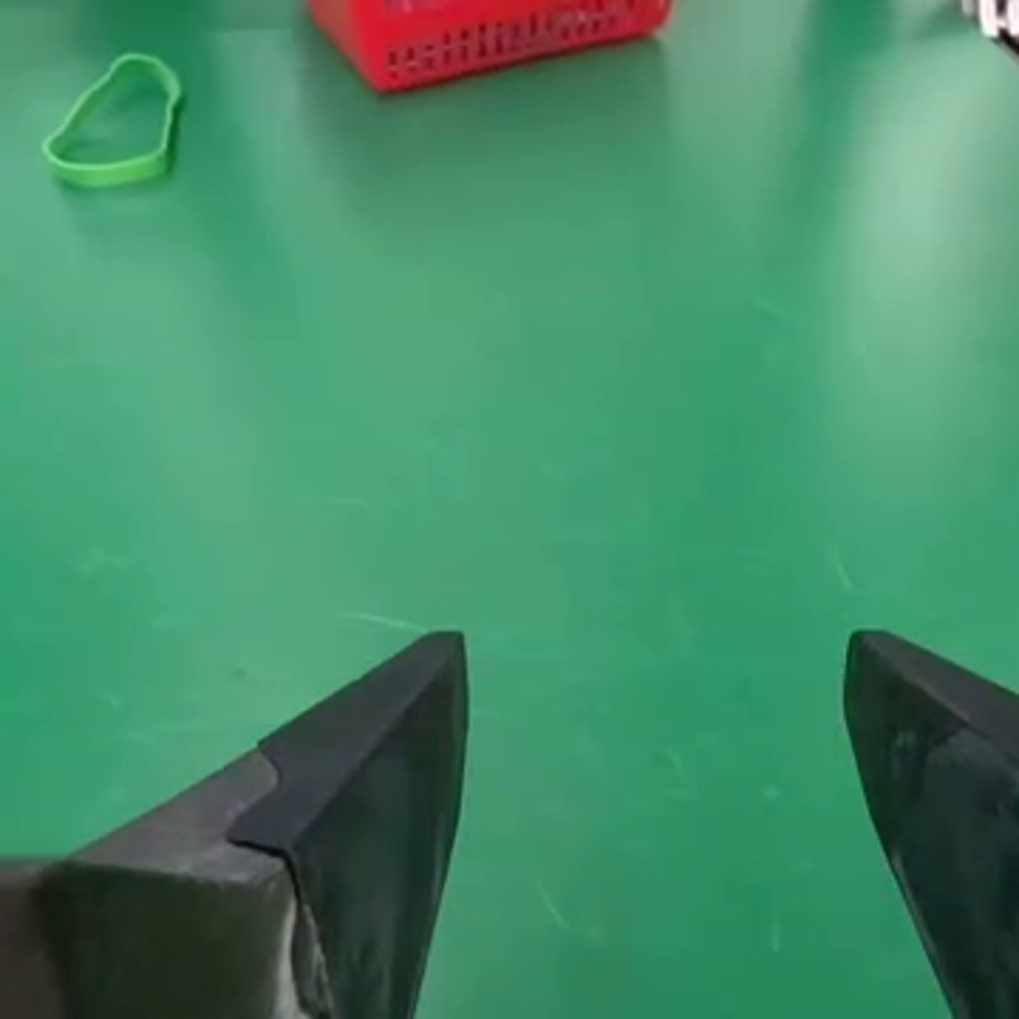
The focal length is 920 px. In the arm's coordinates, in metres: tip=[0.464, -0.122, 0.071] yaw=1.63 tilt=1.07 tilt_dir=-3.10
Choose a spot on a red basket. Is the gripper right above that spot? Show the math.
Red basket: at (409, 60)
Spot straight below the gripper: (616, 889)
Offset right in the image ≈ -0.066 m
Offset up in the image ≈ 0.273 m
Image right, in the arm's axes = (cos(yaw), sin(yaw)) = (cos(1.63), sin(1.63)) = (-0.059, 0.998)
Image up, in the arm's axes = (-sin(yaw), cos(yaw)) = (-0.998, -0.059)
Move = offset right × image right + offset up × image up = -0.066 × (-0.059, 0.998) + 0.273 × (-0.998, -0.059) = (-0.269, -0.082) m
Target = tip + move = (0.464, -0.122) + (-0.269, -0.082) = (0.195, -0.204) m
Distance to move = √((-0.269)² + (-0.082)²) = 0.281 m
Lined up (within 0.02 m)? 0.281 ≥ 0.02, so no
